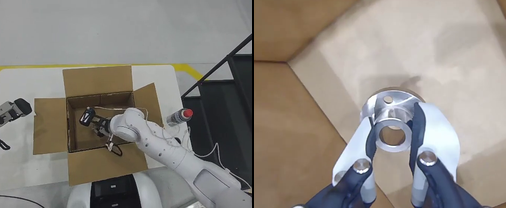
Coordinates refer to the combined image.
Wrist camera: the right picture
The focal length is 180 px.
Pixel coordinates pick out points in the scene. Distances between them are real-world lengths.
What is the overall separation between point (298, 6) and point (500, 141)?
0.761 ft

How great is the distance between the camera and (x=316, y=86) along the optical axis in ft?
0.719

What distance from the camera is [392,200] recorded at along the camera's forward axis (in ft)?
0.751

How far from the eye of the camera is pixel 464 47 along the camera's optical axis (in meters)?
0.174

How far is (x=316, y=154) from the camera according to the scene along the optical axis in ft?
0.577

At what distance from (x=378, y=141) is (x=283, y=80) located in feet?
0.432

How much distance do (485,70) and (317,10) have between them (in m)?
0.167

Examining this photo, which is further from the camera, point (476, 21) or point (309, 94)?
point (309, 94)

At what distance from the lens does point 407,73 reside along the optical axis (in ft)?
0.629

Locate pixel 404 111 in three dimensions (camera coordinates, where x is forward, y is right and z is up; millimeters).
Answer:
(124, 16, -5)

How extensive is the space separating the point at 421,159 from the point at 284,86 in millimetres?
171

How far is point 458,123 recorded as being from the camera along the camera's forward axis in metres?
0.190

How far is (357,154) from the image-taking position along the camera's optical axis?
0.313 feet

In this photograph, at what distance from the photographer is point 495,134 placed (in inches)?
7.21

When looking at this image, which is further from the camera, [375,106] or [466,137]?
[466,137]

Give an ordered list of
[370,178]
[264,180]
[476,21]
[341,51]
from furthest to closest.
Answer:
[341,51]
[476,21]
[264,180]
[370,178]

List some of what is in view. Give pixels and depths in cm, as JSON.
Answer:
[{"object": "bare box floor", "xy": [435, 41], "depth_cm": 17.9}]

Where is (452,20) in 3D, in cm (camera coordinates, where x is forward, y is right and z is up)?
(17.1, 6.9, 8.2)
